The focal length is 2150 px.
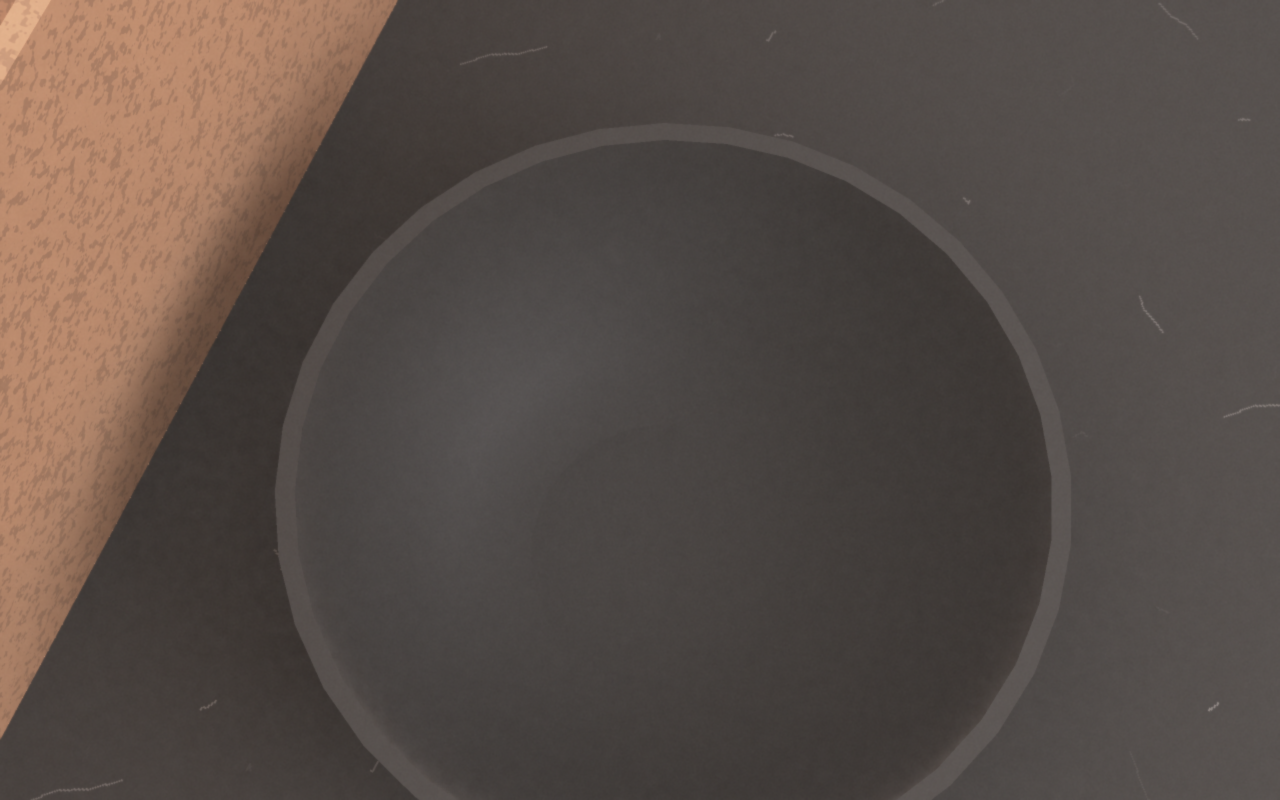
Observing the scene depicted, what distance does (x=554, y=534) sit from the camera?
36.8cm

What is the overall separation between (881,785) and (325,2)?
16.1 centimetres

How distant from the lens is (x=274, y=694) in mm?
363

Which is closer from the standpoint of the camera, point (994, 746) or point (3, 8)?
point (994, 746)

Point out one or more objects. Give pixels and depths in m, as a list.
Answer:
- bowl [673,483]: 0.371 m

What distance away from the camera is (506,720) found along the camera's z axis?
0.351m

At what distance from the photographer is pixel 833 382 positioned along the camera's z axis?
37.0cm

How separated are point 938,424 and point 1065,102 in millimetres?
78

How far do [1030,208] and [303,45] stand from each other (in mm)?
134

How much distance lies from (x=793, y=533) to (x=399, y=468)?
0.068 meters

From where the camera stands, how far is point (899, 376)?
0.362 metres

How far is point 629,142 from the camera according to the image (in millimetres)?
345

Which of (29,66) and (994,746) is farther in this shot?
(994,746)

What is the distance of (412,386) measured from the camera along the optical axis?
35.8 centimetres

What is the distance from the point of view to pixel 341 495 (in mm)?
345

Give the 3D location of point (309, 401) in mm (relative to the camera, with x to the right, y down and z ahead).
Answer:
(-51, 0, 330)

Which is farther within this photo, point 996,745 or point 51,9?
point 996,745

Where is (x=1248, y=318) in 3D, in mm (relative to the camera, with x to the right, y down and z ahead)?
(109, -15, 386)
